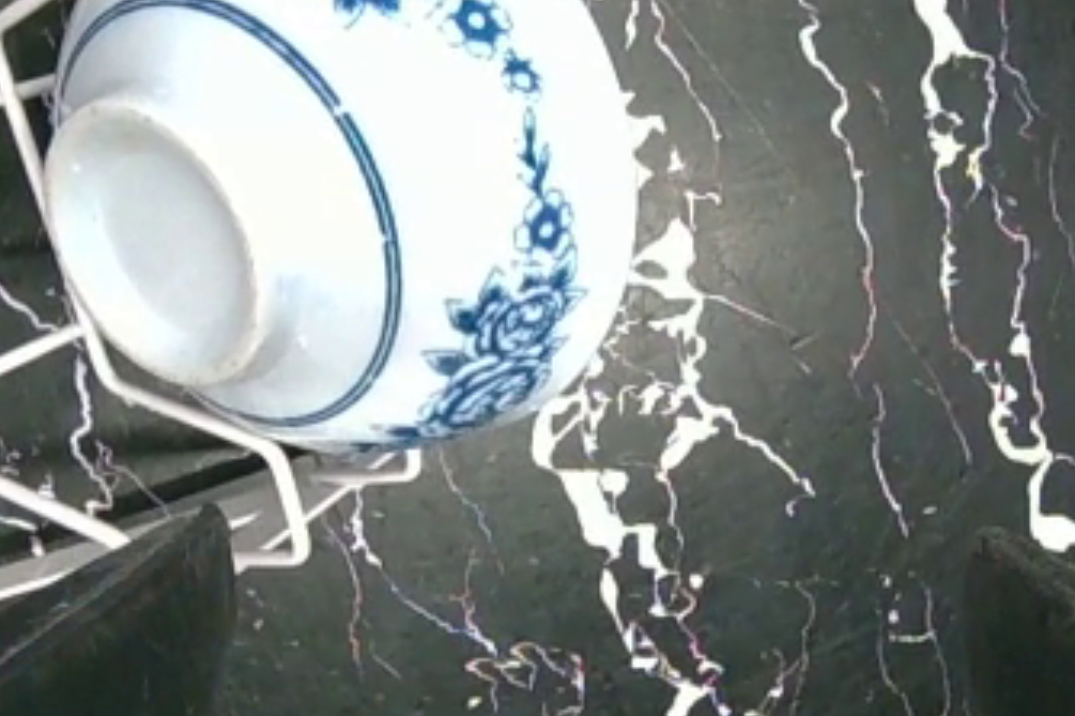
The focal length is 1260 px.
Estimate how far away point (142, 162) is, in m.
0.19
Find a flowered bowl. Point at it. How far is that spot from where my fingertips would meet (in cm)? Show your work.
Where the fingertips would meet: at (590, 544), depth ≈ 14.9 cm
Flowered bowl: at (341, 168), depth ≈ 18.8 cm
Ahead = object depth − fingertip depth = 18.8 − 14.9 = 3.9 cm
Right of the fingertips ≈ -3.8 cm
Down from the fingertips ≈ -5.1 cm
Distance = √(ahead² + right² + down²) = √(3.9² + (-3.8)² + (-5.1)²) = 7.5 cm
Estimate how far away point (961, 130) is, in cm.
35.4
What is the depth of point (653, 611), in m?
0.36
